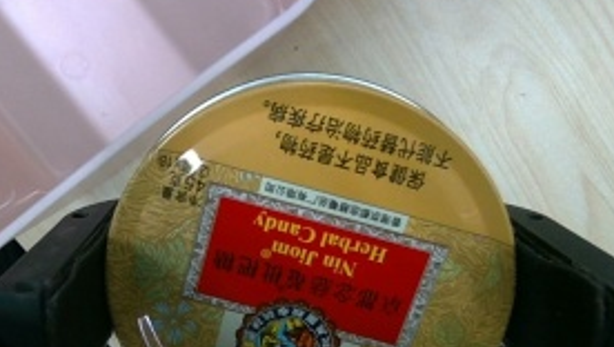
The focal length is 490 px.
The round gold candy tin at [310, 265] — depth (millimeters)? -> 70 mm
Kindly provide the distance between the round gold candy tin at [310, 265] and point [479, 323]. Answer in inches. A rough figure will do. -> 1 in
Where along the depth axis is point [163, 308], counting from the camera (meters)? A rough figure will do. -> 0.07 m
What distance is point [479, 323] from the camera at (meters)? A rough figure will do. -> 0.07 m
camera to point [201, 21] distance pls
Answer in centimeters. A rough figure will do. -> 23 cm
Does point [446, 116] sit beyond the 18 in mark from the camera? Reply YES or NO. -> NO
